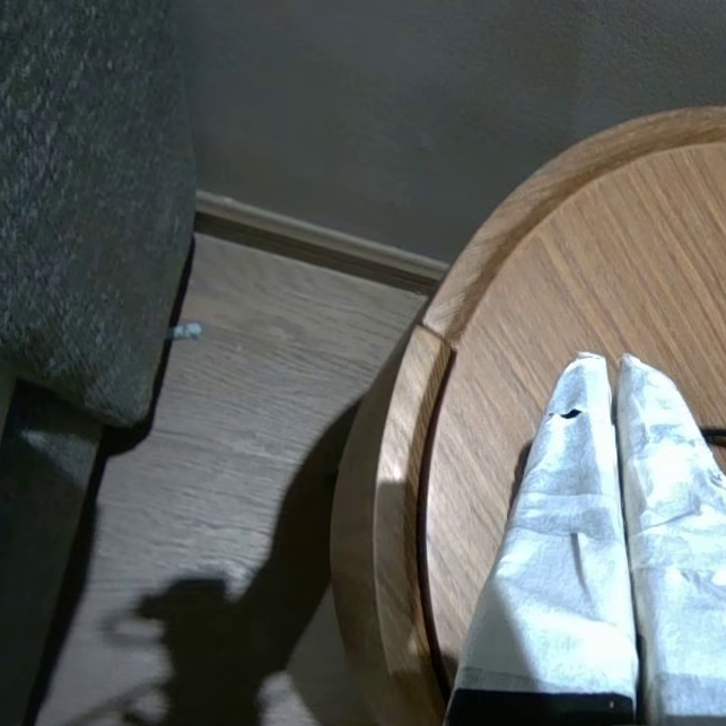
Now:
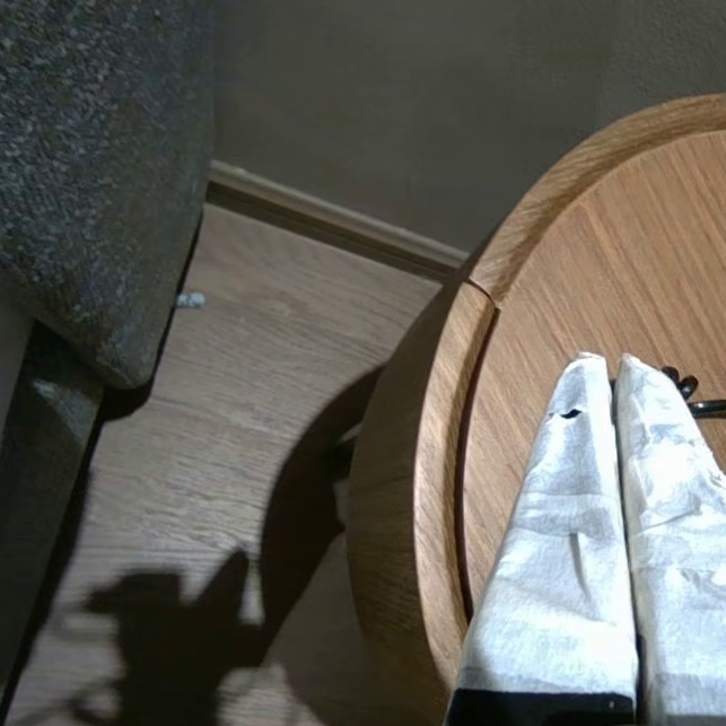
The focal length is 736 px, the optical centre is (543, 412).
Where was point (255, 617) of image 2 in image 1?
[263, 644]
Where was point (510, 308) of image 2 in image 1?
[467, 348]
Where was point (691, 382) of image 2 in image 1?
hidden
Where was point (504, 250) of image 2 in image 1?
[457, 289]
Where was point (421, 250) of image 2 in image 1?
[414, 267]
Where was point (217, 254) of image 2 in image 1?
[211, 283]
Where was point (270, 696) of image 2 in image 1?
[288, 720]
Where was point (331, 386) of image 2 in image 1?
[331, 408]
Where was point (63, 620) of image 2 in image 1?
[79, 656]
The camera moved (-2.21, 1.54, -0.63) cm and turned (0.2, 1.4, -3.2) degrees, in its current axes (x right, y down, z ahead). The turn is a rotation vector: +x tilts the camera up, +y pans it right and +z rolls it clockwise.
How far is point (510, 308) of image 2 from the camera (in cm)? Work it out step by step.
Same point in image 1: (467, 348)
Lens distortion: small
Corrected for the turn = (467, 348) rotated by (-0.2, -1.4, 3.2) degrees = (452, 346)
Parallax in x = 452 - 510 = -58 px
Pixels from centre = 452 - 543 = -91 px
Depth = (focal length * move right - pixels from centre * move ahead) / parallax = (736 * (-2.21) - (-91) * (-0.63)) / (-58) = (-1626.56 - 57.33) / (-58) = -1683.89 / (-58) = 29.0 cm
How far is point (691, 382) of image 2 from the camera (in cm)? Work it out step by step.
Same point in image 1: hidden, so can't triangulate
Depth: about 32.5 cm
